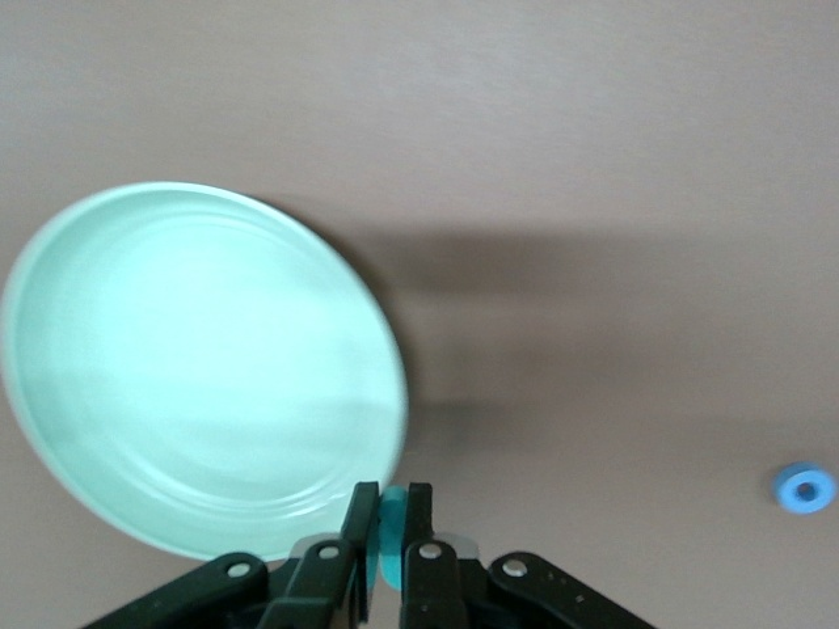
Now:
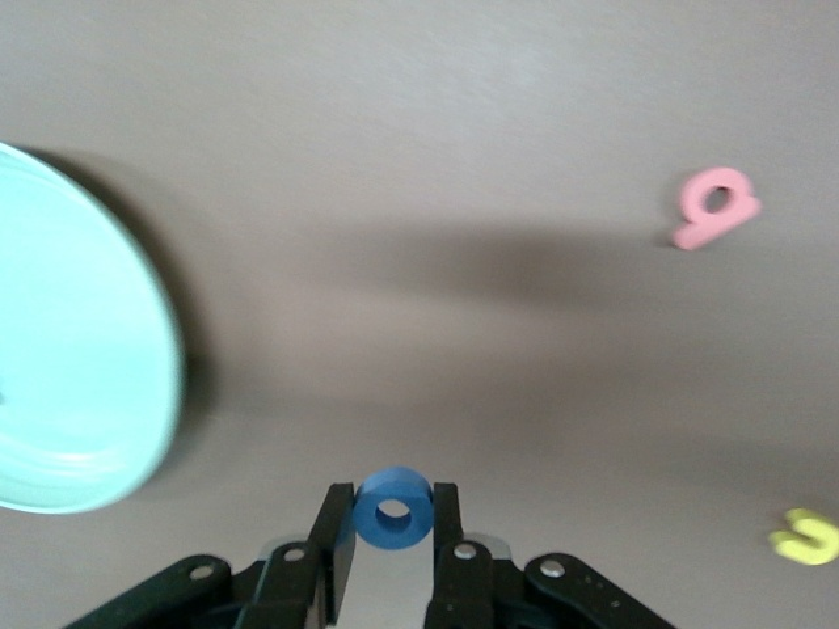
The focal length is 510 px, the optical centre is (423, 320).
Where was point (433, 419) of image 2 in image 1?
[647, 439]
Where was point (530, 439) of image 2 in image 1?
[745, 451]
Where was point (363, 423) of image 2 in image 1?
[574, 448]
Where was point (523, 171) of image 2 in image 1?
[756, 191]
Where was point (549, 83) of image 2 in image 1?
[790, 104]
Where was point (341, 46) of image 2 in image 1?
[577, 78]
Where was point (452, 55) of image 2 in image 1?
[692, 82]
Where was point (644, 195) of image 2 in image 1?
out of view
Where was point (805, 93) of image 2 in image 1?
out of view
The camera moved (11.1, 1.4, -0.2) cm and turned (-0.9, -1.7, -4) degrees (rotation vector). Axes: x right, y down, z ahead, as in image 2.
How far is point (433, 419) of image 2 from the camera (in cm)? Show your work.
Same point in image 1: (647, 439)
Lens distortion: small
Without the rotation = (647, 439) rotated by (0.9, 1.7, 4) degrees = (656, 448)
Disparity in x = 656 - 433 = 223 px
Pixels from centre = 656 - 423 = 233 px
Depth = (focal length * move right - pixels from centre * move ahead) / disparity = (510 * 11.1 - 233 * (-0.2)) / 223 = (5661 - (-46.6)) / 223 = 5707.6 / 223 = 25.6 cm
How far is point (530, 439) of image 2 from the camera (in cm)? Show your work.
Same point in image 1: (745, 451)
Lens distortion: small
Without the rotation = (745, 451) rotated by (0.9, 1.7, 4) degrees = (755, 468)
Disparity in x = 755 - 530 = 225 px
Pixels from centre = 755 - 423 = 332 px
Depth = (focal length * move right - pixels from centre * move ahead) / disparity = (510 * 11.1 - 332 * (-0.2)) / 225 = (5661 - (-66.4)) / 225 = 5727.4 / 225 = 25.5 cm
